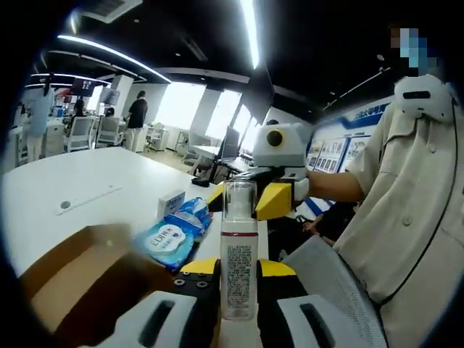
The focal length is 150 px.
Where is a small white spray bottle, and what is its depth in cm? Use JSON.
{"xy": [239, 235], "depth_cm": 10.8}
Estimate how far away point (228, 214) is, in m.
0.111
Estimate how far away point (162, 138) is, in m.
3.938
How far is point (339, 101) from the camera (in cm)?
227.1
